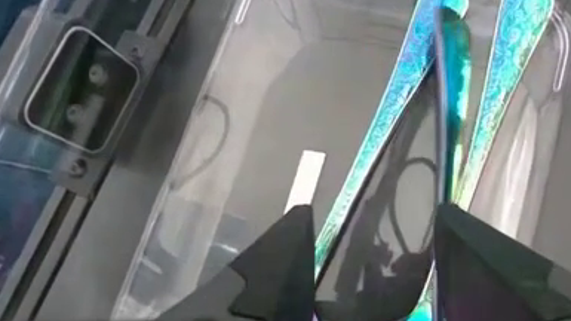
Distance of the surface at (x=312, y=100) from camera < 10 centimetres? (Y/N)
N
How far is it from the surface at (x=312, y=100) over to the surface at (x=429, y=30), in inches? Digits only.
2.2
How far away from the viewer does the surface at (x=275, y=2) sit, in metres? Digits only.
0.223
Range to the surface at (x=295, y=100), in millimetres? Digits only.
208
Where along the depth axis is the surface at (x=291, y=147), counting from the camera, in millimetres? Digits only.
202
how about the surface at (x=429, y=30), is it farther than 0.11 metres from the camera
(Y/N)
Y
